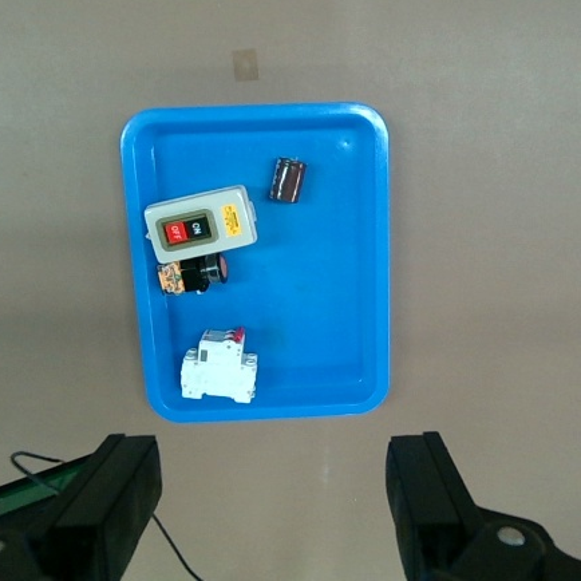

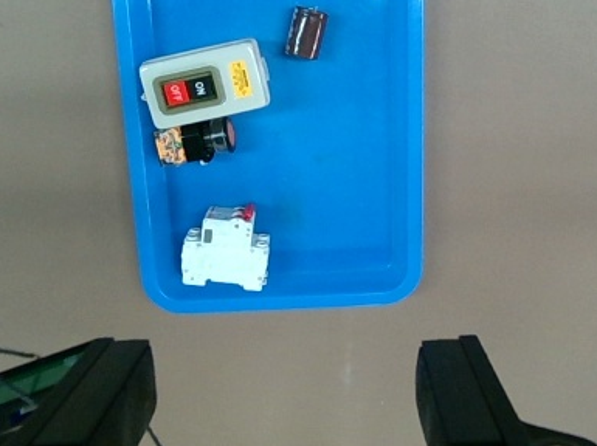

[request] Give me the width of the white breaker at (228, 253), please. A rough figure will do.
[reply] 79 mm
